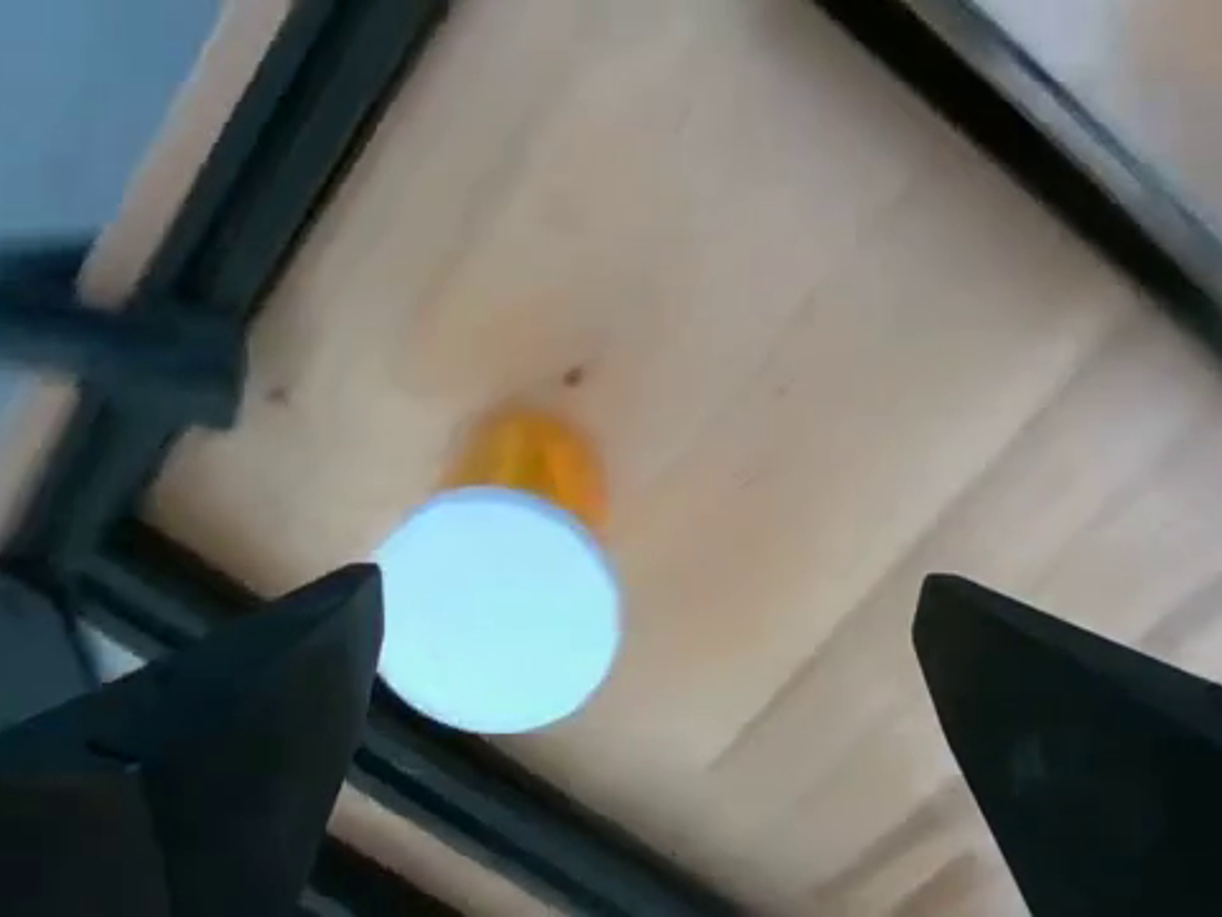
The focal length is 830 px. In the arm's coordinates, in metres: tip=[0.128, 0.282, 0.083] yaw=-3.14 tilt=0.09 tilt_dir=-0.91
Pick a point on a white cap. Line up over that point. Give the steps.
White cap: at (500, 582)
Spot straight below the gripper: (641, 438)
Error right in the image: about -0.024 m
Error up in the image: about -0.008 m
Image right, in the arm's axes = (cos(yaw), sin(yaw)) = (cos(-3.14), sin(-3.14)) = (-1.000, -0.002)
Image up, in the arm's axes = (-sin(yaw), cos(yaw)) = (0.002, -1.000)
Move = error right * image right + error up * image up = -0.024 * (-1.000, -0.002) + (-0.008) * (0.002, -1.000) = (0.024, 0.008) m
Target = tip + move = (0.128, 0.282) + (0.024, 0.008) = (0.152, 0.290) m
Length of the move = sqrt(0.024^2 + 0.008^2) = 0.025 m
Already lined up (within 0.02 m)? 0.025 >= 0.02, so no
